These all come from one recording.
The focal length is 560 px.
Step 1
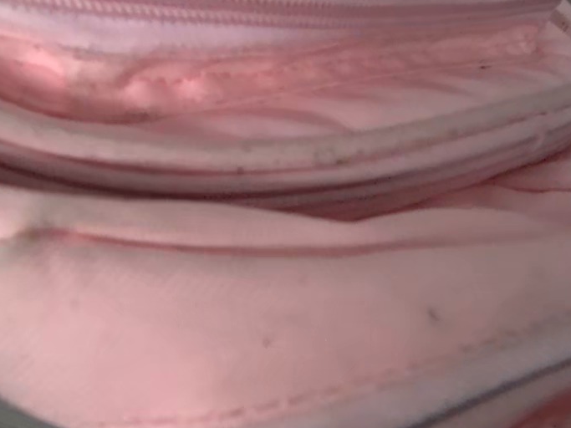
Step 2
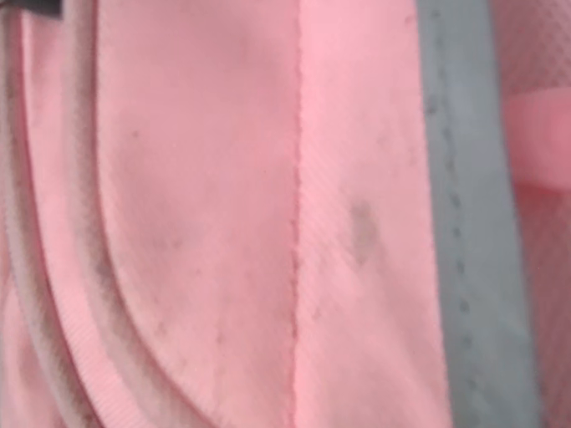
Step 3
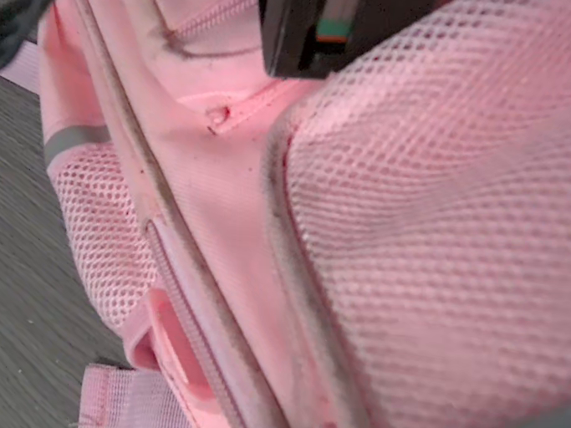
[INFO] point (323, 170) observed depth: 99 mm.
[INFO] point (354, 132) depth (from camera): 95 mm.
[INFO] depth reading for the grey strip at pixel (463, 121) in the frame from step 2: 73 mm.
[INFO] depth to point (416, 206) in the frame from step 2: 73 mm.
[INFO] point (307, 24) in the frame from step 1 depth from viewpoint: 111 mm.
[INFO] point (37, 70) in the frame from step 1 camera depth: 108 mm.
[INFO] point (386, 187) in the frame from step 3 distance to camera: 97 mm.
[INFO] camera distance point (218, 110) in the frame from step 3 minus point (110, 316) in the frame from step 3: -56 mm.
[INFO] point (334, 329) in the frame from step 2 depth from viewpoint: 75 mm.
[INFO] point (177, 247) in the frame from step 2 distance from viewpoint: 81 mm.
